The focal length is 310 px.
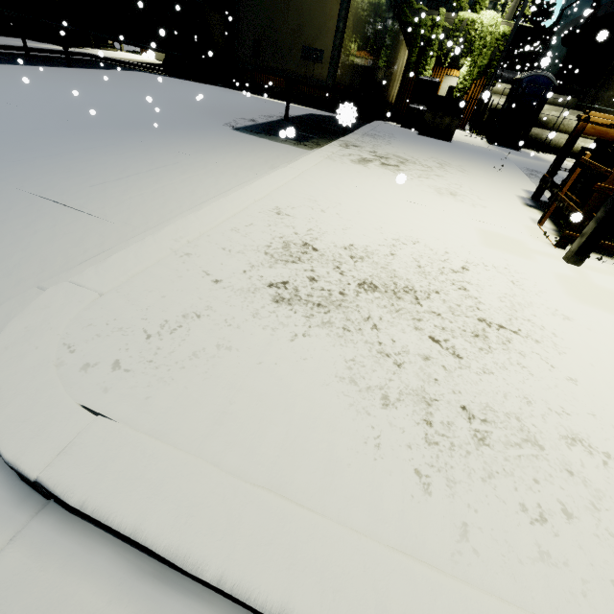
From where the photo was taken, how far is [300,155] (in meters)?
7.19

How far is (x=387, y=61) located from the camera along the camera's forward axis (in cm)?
1262

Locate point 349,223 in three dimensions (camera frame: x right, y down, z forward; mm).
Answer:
(560, -1101, 4027)

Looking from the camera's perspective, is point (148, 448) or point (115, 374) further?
point (115, 374)

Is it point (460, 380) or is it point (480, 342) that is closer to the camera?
point (460, 380)

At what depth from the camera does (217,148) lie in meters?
6.86

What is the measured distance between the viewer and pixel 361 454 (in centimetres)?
164

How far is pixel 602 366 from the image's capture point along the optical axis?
102 inches

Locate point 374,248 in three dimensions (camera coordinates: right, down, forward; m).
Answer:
(0.78, -0.67, 3.55)

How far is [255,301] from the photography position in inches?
97.3

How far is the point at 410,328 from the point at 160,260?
7.28 feet

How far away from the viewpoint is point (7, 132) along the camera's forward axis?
17.6 feet

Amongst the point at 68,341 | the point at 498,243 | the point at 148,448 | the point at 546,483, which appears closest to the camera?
the point at 148,448

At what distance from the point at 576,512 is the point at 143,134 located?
8587 mm

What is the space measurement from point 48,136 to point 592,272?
9037 millimetres

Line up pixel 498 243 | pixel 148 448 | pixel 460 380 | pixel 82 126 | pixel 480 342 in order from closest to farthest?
pixel 148 448 → pixel 460 380 → pixel 480 342 → pixel 498 243 → pixel 82 126

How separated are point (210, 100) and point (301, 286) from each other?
1280 centimetres

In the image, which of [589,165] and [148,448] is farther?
[589,165]

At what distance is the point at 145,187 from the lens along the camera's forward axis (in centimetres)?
452

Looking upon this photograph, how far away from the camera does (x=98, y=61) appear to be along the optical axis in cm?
1582

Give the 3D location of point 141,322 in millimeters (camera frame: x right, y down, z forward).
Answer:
(-1131, 108, 2098)

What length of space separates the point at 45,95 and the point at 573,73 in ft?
114

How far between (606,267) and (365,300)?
409 centimetres
